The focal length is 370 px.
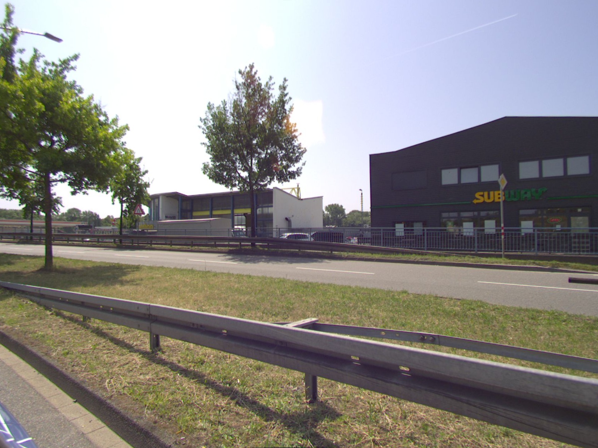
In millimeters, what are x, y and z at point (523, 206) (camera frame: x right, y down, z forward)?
(13603, -1034, 22922)

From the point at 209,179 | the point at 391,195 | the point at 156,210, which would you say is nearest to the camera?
the point at 209,179

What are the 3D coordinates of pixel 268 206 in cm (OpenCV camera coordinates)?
(-311, -175, 3799)

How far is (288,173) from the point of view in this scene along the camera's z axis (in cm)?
2046

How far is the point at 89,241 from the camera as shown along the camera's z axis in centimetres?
3301

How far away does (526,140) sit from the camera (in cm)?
2298

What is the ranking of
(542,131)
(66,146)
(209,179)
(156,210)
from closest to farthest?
(66,146) < (209,179) < (542,131) < (156,210)

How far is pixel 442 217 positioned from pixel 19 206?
115 ft

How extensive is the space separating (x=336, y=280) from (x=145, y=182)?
22367 mm

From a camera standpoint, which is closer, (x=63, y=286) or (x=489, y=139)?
(x=63, y=286)

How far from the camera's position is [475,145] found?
80.1 feet

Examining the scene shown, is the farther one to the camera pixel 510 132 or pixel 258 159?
pixel 510 132

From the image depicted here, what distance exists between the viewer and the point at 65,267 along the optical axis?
41.3ft

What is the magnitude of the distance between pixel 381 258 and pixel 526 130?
14923mm

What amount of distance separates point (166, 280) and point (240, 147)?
11593mm

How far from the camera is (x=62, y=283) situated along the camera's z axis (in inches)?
365

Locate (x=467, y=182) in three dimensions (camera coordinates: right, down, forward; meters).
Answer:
(11.01, -2.68, 24.73)

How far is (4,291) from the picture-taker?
312 inches

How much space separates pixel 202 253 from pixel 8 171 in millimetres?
10593

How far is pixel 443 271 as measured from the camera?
11.6 meters

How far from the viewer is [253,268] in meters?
13.4

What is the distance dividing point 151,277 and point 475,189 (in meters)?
21.3
